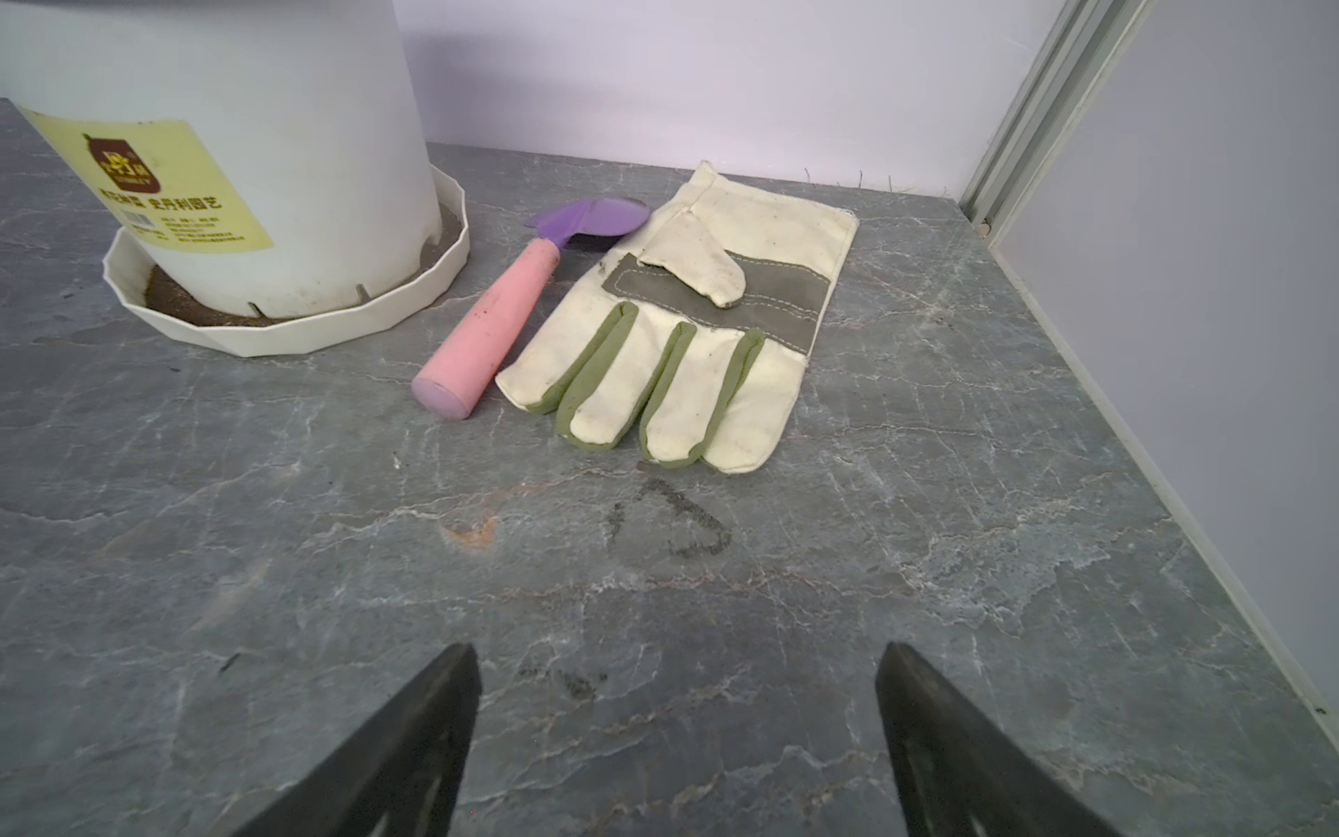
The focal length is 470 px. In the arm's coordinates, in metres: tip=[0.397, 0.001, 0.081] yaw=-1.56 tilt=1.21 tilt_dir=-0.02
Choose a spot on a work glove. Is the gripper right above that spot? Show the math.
Work glove: at (680, 340)
Where the gripper would land: (659, 742)
Error right in the image ~ 0.006 m
Error up in the image ~ 0.157 m
Image right, in the arm's axes = (cos(yaw), sin(yaw)) = (cos(-1.56), sin(-1.56)) = (0.011, -1.000)
Image up, in the arm's axes = (-sin(yaw), cos(yaw)) = (1.000, 0.011)
Move = error right * image right + error up * image up = 0.006 * (0.011, -1.000) + 0.157 * (1.000, 0.011) = (0.157, -0.004) m
New position = tip + move = (0.397, 0.001) + (0.157, -0.004) = (0.554, -0.003) m
Length of the move = sqrt(0.157**2 + (-0.004)**2) = 0.157 m
Lined up (within 0.02 m)? 0.157 >= 0.02, so no
